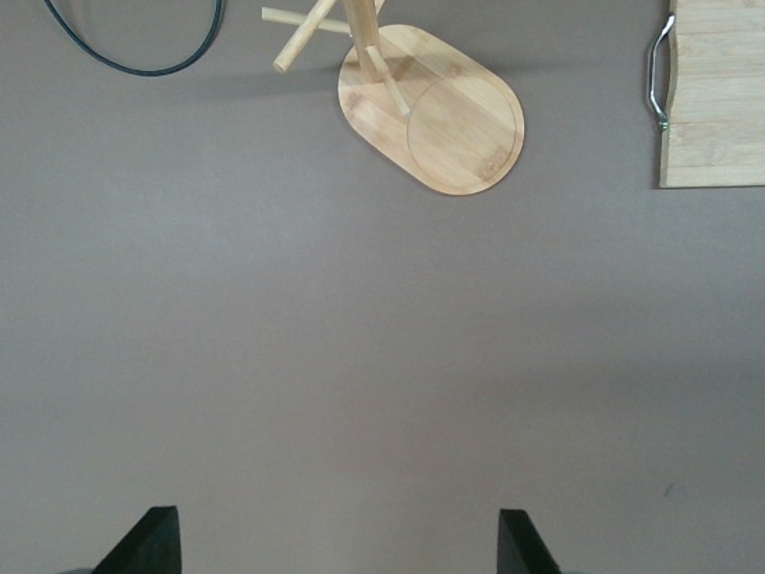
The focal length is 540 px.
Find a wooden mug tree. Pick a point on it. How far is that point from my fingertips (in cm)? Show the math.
Where the fingertips would meet: pixel (338, 540), depth ~ 16.4 cm
Wooden mug tree: pixel (438, 113), depth ~ 59.3 cm
Forward = object depth - fingertip depth = 59.3 - 16.4 = 42.9 cm
Right of the fingertips ~ 8.3 cm
Down from the fingertips ~ -30.8 cm
Distance = sqrt(forward**2 + right**2 + down**2) = sqrt(42.9**2 + 8.3**2 + (-30.8)**2) = 53.5 cm
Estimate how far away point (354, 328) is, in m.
0.647
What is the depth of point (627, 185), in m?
0.603
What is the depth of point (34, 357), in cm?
67.8
